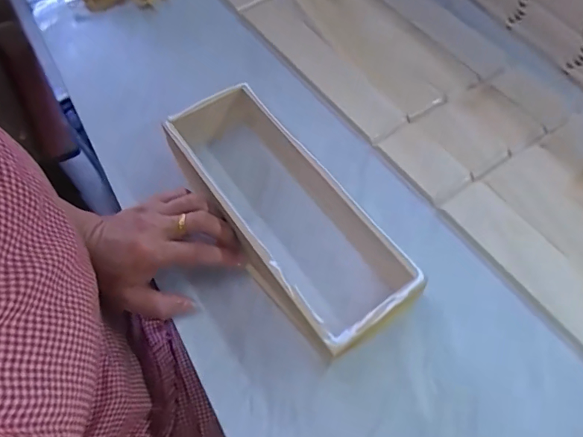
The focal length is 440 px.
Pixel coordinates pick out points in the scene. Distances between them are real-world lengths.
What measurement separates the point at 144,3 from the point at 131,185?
291 millimetres

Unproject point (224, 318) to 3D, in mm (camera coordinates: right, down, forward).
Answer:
(-60, 91, 397)

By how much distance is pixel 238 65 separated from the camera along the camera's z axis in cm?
54.7

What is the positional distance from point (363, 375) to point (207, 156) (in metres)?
0.28

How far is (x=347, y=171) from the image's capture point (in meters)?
0.46

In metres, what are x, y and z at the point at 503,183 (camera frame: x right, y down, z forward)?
(0.225, -0.038, 0.465)

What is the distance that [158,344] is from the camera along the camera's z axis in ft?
1.54

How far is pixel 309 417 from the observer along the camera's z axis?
0.36m

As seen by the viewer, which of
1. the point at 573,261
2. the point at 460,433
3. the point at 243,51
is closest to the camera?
the point at 460,433

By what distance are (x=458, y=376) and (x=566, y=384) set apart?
0.09 metres

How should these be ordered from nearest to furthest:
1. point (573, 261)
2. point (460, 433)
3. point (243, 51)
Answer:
point (460, 433) → point (573, 261) → point (243, 51)

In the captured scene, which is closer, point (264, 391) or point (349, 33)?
point (264, 391)

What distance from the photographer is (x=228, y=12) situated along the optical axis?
604 mm

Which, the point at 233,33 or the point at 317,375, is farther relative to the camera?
the point at 233,33

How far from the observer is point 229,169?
48.1cm

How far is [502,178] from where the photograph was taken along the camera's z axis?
0.47 meters

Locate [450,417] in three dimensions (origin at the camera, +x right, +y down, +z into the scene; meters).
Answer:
(0.131, 0.164, 0.362)

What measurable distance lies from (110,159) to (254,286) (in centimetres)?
22.9

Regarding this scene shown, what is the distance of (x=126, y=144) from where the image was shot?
1.622 ft

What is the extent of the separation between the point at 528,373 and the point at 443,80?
35.8 cm

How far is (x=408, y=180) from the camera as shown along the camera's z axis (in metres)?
0.47

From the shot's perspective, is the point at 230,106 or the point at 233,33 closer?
the point at 230,106

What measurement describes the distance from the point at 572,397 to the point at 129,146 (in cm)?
49.0
